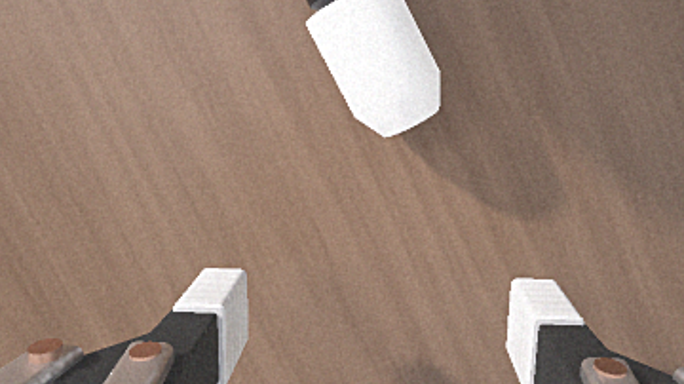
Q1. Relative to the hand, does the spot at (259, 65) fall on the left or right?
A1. Left

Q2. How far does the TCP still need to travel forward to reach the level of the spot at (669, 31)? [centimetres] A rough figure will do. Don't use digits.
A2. Two centimetres

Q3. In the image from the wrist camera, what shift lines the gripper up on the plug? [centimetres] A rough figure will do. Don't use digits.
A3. Zero centimetres left, six centimetres up

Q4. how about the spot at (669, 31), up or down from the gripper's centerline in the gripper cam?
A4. Up

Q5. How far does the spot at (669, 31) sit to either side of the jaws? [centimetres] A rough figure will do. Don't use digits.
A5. Seven centimetres right

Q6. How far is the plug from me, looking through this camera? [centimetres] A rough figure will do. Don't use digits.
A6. Eleven centimetres

